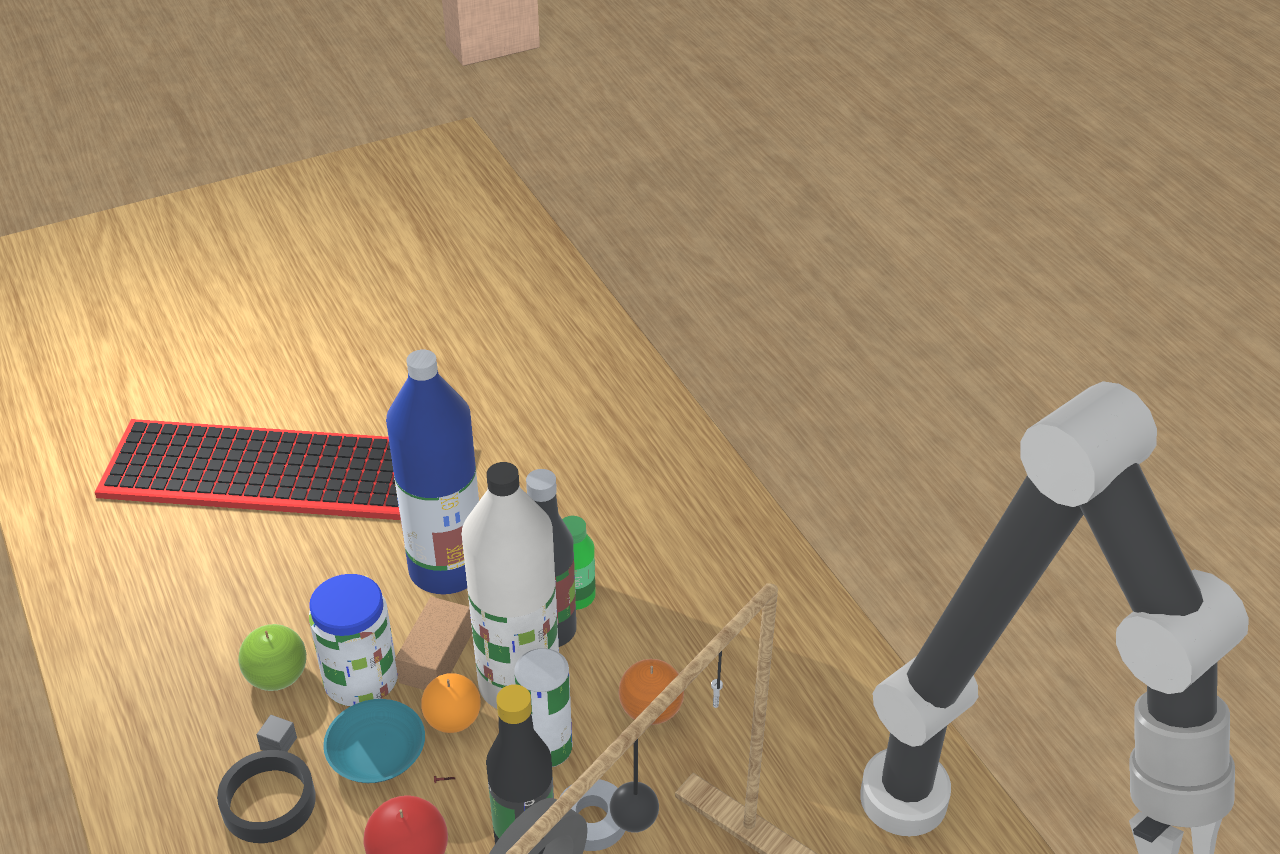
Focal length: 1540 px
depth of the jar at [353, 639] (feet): 5.1
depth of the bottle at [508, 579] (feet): 4.9
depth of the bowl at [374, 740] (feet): 5.2
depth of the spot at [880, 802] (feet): 4.9
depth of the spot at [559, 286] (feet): 7.1
